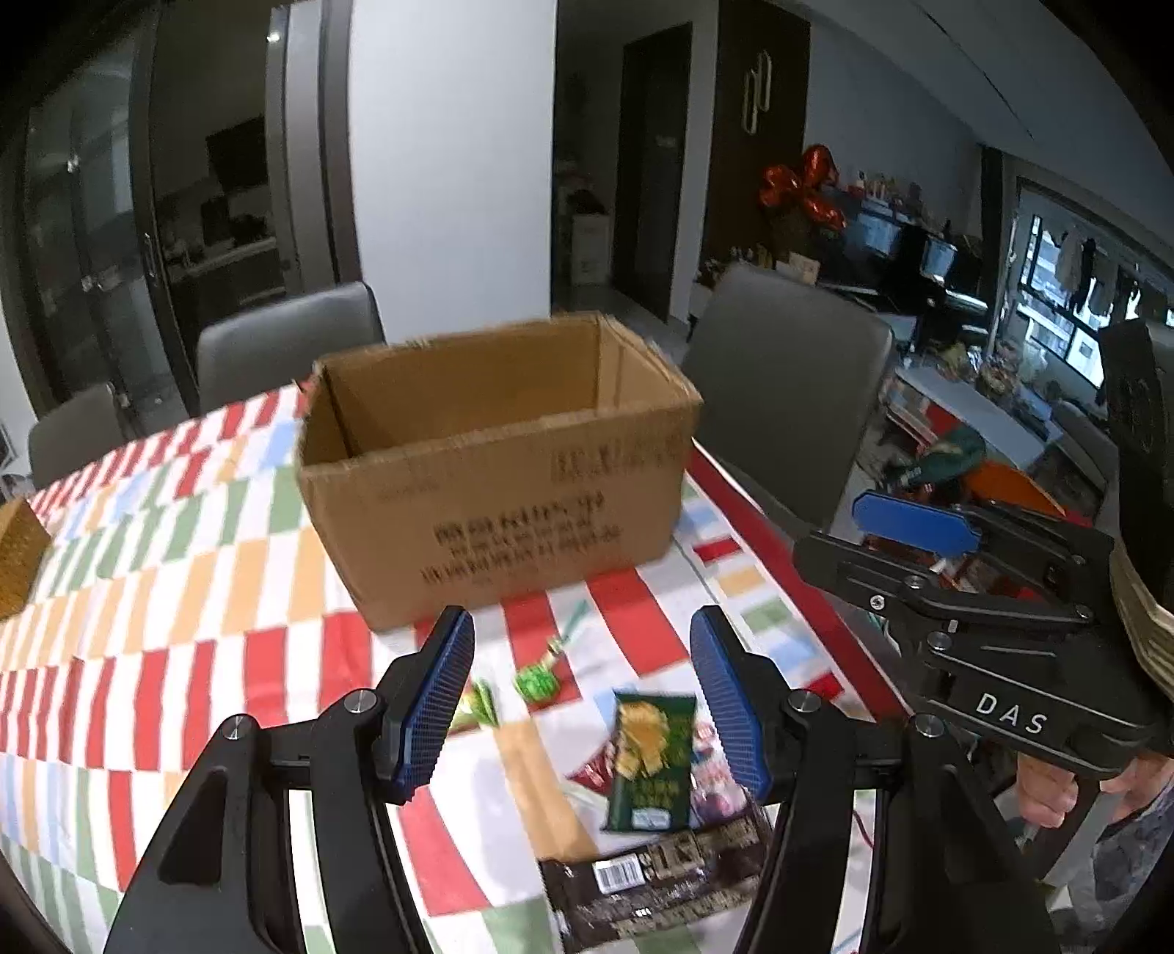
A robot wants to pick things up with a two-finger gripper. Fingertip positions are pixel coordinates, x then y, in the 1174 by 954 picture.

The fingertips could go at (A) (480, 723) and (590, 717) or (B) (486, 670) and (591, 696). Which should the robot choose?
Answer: B

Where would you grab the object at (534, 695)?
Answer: [[495, 671], [582, 690]]

